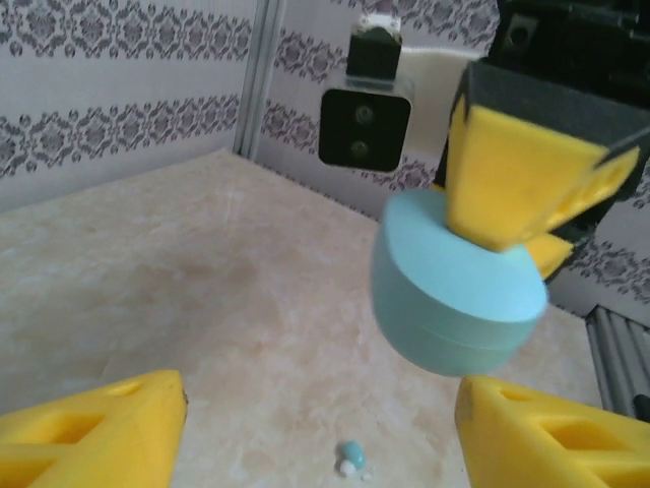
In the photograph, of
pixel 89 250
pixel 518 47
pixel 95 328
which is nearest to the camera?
pixel 518 47

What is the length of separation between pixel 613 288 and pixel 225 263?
62.0 cm

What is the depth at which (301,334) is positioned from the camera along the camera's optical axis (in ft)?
1.406

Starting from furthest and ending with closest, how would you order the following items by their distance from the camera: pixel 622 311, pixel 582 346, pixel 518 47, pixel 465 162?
pixel 622 311
pixel 582 346
pixel 518 47
pixel 465 162

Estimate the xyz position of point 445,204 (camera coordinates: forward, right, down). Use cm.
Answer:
(11.6, 3.7, -1.2)

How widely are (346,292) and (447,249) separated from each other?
0.421 meters

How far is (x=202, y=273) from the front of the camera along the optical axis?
18.44 inches

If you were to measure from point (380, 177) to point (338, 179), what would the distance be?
8.7 centimetres

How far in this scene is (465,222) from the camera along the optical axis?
0.103m

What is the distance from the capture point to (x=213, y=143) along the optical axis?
2.564 ft

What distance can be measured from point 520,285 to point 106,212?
535 mm

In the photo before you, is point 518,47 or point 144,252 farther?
point 144,252

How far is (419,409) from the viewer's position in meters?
0.388

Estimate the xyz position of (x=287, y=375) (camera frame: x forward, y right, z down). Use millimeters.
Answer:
(379, -29, 122)

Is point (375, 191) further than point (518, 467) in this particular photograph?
Yes

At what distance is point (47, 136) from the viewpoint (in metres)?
0.485

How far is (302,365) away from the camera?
1.295 ft

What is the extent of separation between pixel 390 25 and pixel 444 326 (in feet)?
0.508

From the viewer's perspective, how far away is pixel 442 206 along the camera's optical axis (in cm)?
11.5

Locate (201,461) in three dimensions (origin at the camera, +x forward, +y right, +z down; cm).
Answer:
(29.3, -8.6, 15.8)

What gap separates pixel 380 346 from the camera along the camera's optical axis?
447 mm

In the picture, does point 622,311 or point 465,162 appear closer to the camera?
point 465,162

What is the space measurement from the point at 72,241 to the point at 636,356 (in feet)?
2.507
